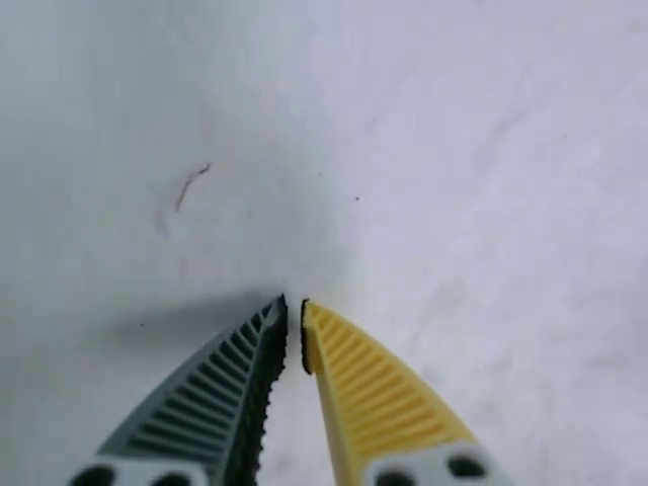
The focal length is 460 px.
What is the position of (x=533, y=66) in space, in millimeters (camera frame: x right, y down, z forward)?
(65, -56, 143)

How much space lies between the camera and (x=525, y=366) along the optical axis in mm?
143

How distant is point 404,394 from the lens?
9.6 centimetres

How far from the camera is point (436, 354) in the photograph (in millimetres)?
141

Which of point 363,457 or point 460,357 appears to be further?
point 460,357

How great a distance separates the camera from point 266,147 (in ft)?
0.449

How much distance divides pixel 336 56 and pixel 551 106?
69 millimetres

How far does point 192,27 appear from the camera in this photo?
0.135 m

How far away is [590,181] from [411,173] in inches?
2.26

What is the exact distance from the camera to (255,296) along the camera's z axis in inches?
5.38

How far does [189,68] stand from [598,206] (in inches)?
5.18

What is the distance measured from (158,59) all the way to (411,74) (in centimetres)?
7.6

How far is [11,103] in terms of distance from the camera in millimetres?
130

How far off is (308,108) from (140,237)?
63mm

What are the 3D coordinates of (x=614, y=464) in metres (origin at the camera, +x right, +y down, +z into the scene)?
(0.091, 0.069, 0.143)

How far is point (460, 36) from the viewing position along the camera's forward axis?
0.142 m

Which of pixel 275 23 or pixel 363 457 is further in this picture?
pixel 275 23

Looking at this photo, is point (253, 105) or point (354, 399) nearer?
point (354, 399)

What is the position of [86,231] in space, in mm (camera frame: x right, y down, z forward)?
(-69, -4, 133)

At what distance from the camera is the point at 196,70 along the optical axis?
135mm

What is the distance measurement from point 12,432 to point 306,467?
0.281 ft
